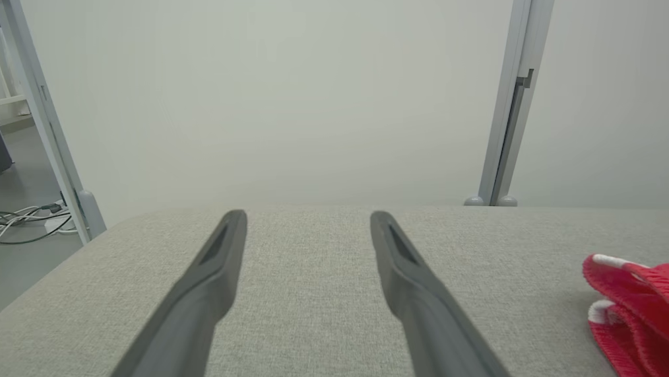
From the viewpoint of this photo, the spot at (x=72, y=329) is 25 centimetres away.
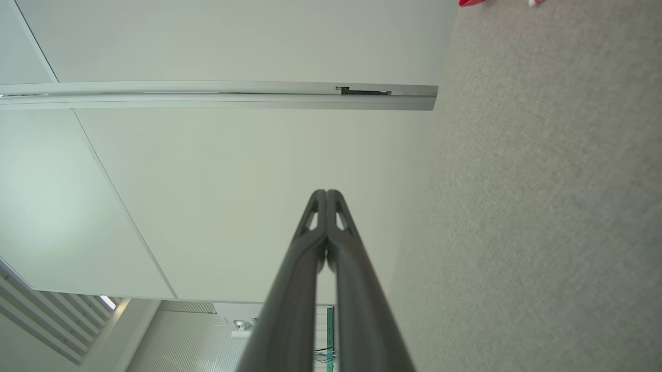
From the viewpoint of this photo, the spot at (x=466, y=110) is 26 centimetres away.
